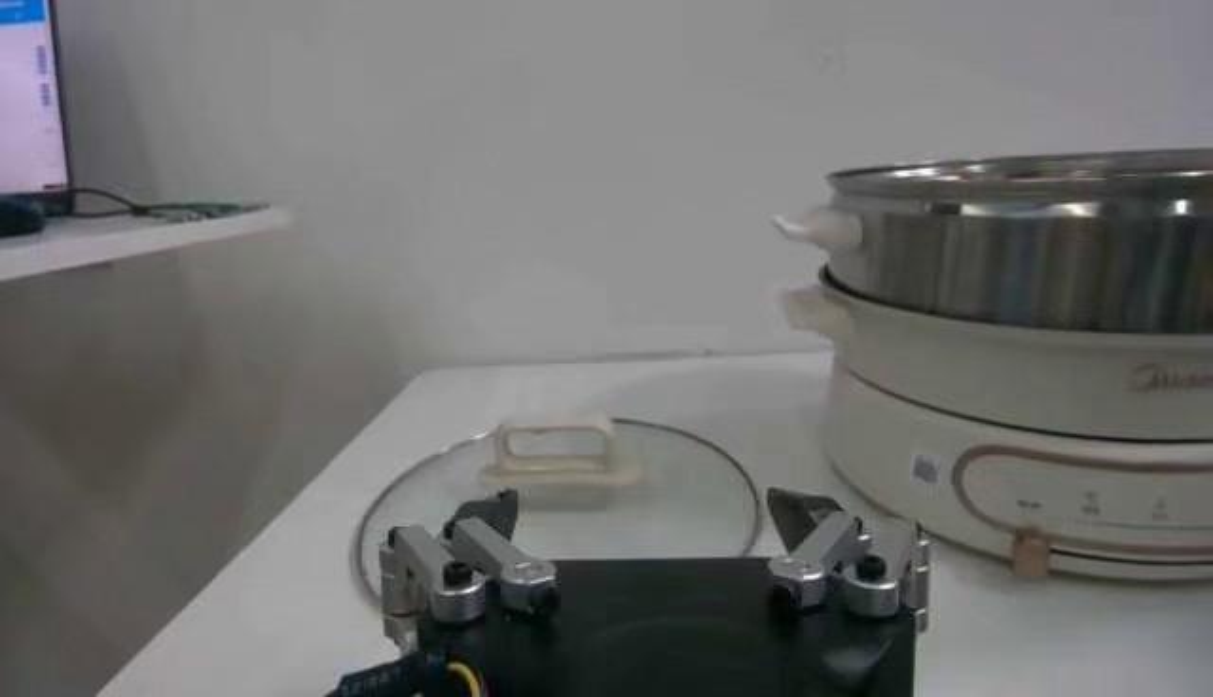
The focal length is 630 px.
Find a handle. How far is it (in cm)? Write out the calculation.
Position in the image: (823, 226)
Endpoints: (779, 230), (861, 230)
Size in the image = 861 − 779 = 82 px
Actual size ≈ 5.1 cm
Depth = focal length × actual size / size in the image = 630 × 5.1 / 82 = 39.2 cm
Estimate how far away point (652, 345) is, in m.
0.774
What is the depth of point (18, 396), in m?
0.852
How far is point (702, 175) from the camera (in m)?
0.710
